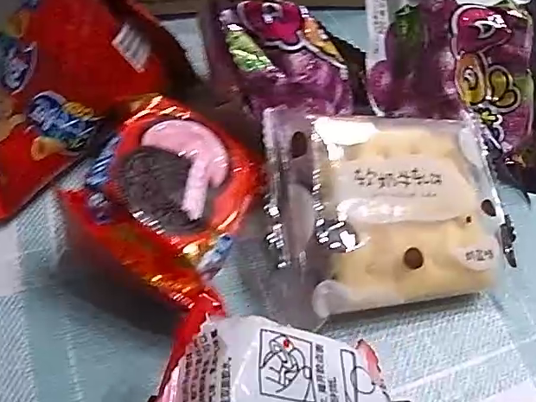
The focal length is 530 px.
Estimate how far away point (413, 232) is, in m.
0.154
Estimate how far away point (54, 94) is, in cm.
16.0
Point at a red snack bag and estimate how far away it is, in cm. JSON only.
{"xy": [162, 203], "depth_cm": 14.3}
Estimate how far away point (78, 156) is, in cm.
18.1
